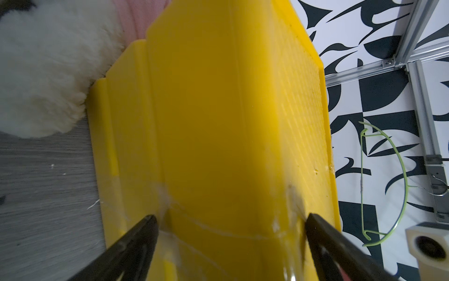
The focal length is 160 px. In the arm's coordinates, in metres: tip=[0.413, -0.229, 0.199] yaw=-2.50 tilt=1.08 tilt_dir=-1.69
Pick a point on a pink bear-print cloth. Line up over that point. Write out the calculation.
Pink bear-print cloth: pixel (138, 12)
Where the gripper would land: (228, 223)
Gap right in the image: about -0.035 m
Gap up in the image: about 0.182 m
Image right, in the arm's axes = (cos(yaw), sin(yaw)) = (cos(-2.50), sin(-2.50)) = (-0.801, -0.598)
Image up, in the arm's axes = (-sin(yaw), cos(yaw)) = (0.598, -0.801)
Move = gap right * image right + gap up * image up = -0.035 * (-0.801, -0.598) + 0.182 * (0.598, -0.801) = (0.137, -0.125) m
Goal = tip + move = (0.413, -0.229) + (0.137, -0.125) = (0.550, -0.354) m
Distance to move = sqrt(0.137^2 + (-0.125)^2) = 0.185 m
Lined up before moving (within 0.02 m)? 0.185 >= 0.02, so no
